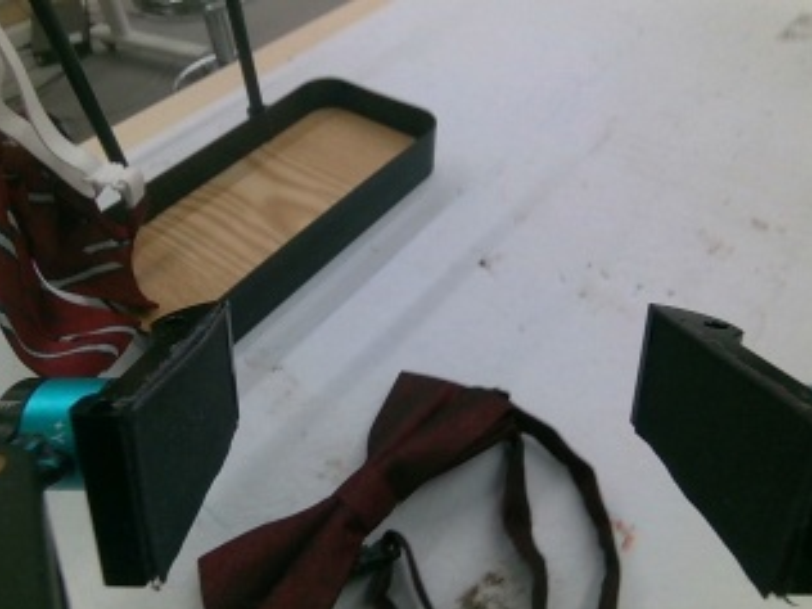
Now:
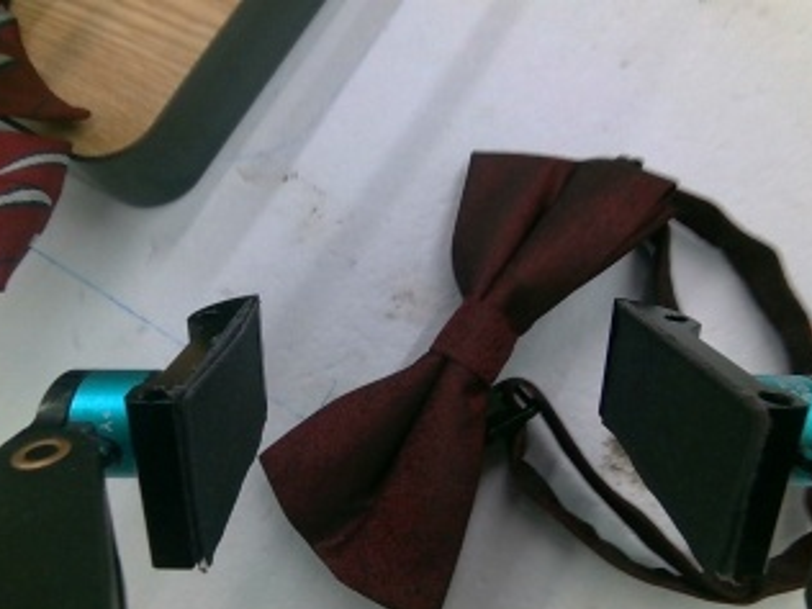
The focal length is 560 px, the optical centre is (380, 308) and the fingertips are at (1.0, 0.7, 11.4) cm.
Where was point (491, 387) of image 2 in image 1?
[373, 535]
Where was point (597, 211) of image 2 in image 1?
[462, 418]
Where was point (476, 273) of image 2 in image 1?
[376, 449]
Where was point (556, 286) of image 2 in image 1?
[426, 466]
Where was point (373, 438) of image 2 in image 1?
[277, 552]
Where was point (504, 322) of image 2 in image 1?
[384, 483]
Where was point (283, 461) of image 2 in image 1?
[214, 562]
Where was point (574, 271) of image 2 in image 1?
[438, 456]
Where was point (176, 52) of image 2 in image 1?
[224, 277]
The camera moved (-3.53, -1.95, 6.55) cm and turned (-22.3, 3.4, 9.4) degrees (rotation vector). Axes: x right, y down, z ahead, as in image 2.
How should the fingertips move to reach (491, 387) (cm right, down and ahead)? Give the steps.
Match in image 1: (373, 535)
Lens distortion: small
With the camera's turn undone = (373, 535) rotated by (22.3, -3.4, -9.4) degrees = (358, 308)
Shift in x = 358 - 491 = -133 px
Pixels from centre = 358 - 380 = -22 px
Depth = (focal length * move right - pixels from centre * move ahead) / shift = (560 * (-3.53) - (-22) * 6.55) / (-133) = (-1976.8 - (-144.1)) / (-133) = -1832.7 / (-133) = 13.8 cm
Right of the camera = (x - centre x) * depth / focal length = (491 - 380) * 13.8 / 560 = 2.7 cm
Down from the camera = (y - centre y) * depth / focal length = (387 - 308) * 13.8 / 560 = 1.9 cm
From the fingertips = (right, down, depth) - fingertips = (2.7, 1.9, 13.8) - (1.0, 0.7, 11.4) = (1.7, 1.2, 2.4) cm
Between the fingers? no
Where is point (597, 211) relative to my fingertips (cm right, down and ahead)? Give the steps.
Match in image 1: (462, 418)
Lens distortion: small
With the camera's turn undone = (462, 418) rotated by (22.3, -3.4, -9.4) degrees = (427, 186)
Shift in x = 427 - 597 = -170 px
Pixels from centre = 427 - 380 = 47 px
Depth = (focal length * move right - pixels from centre * move ahead) / shift = (560 * (-3.53) - 47 * 6.55) / (-170) = (-1976.8 - 307.85) / (-170) = -2284.65 / (-170) = 13.4 cm
Right of the camera = (x - centre x) * depth / focal length = (597 - 380) * 13.4 / 560 = 5.2 cm
Down from the camera = (y - centre y) * depth / focal length = (211 - 308) * 13.4 / 560 = -2.3 cm
From the fingertips = (right, down, depth) - fingertips = (5.2, -2.3, 13.4) - (1.0, 0.7, 11.4) = (4.2, -3.0, 2.0) cm
Between the fingers? no
